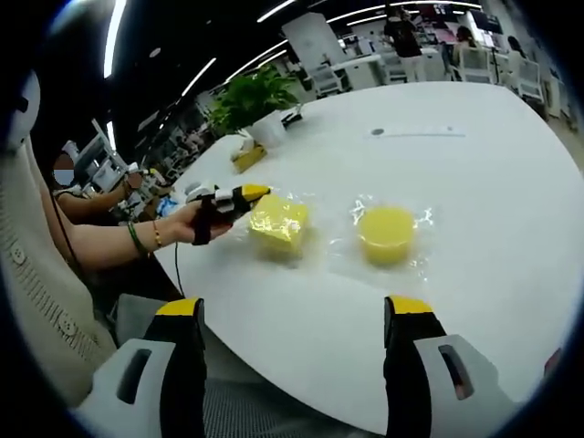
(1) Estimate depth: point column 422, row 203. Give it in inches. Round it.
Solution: 10 in
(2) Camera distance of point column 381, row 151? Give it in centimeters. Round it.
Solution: 40 cm
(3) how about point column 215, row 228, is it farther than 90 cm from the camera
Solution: no
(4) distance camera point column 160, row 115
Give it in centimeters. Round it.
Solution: 376 cm
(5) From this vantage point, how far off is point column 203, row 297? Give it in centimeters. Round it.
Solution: 35 cm
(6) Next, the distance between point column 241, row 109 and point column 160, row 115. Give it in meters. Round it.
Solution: 5.19 m
